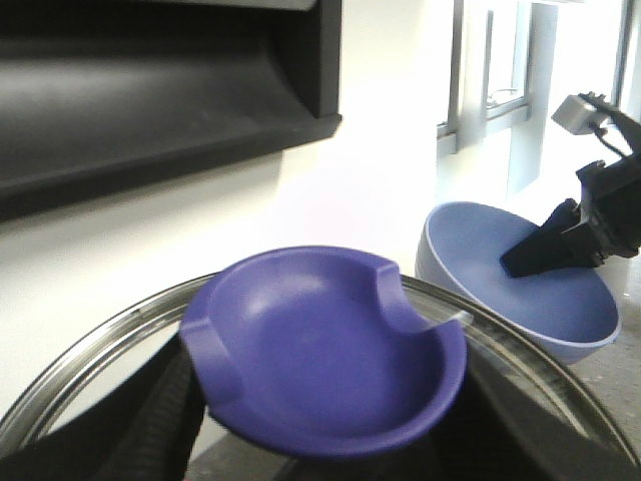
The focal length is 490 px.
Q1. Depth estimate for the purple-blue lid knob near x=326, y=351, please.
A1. It's 11.4 centimetres away.

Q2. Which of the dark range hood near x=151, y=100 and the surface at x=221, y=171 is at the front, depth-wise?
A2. I'd say the dark range hood near x=151, y=100.

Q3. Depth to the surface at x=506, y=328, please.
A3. The surface at x=506, y=328 sits about 17.4 centimetres away.

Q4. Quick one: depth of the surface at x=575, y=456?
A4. It's roughly 6.9 centimetres from the lens.

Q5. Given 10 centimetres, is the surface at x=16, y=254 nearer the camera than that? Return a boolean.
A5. False

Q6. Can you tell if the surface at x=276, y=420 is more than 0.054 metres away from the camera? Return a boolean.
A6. True

